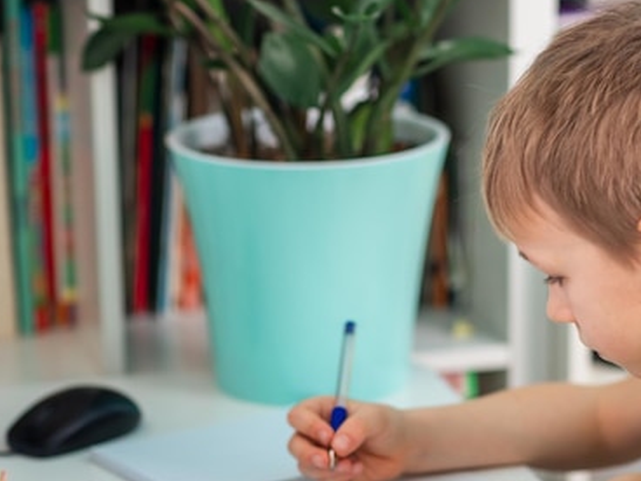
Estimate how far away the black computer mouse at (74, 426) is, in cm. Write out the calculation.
Edge pixels: (6, 444), (135, 402)
True size: about 10.3 cm
Apparent size = sqrt((135 - 6)^2 + (444 - 402)^2) = 136 px
Focal length: about 2720 px
Distance = focal length * true size / apparent size = 2720 * 10.3 / 136 = 206.0 cm
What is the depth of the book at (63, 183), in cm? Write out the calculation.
Edge pixels: (55, 5), (67, 323)
True size: about 27.9 cm
Apparent size = sqrt((67 - 55)^2 + (323 - 5)^2) = 318 px
Distance = focal length * true size / apparent size = 2720 * 27.9 / 318 = 238.6 cm
